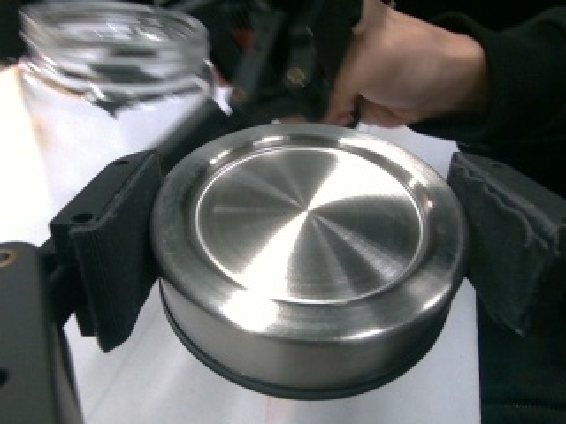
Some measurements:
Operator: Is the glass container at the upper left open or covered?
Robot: It is open, with nothing covering its mouth.
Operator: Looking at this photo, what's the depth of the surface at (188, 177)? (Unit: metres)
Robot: approximately 0.102 meters
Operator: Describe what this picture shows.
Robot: A black gripper holds a round, shiny metal lid over a white surface, with a clear glass jar at the upper left and a person's hand behind.
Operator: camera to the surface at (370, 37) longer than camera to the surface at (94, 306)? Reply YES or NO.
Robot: YES
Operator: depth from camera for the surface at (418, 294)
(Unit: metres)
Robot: approximately 0.080 meters
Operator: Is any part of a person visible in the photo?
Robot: Yes, a hand and sleeve.
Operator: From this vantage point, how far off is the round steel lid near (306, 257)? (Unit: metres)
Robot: approximately 0.086 meters
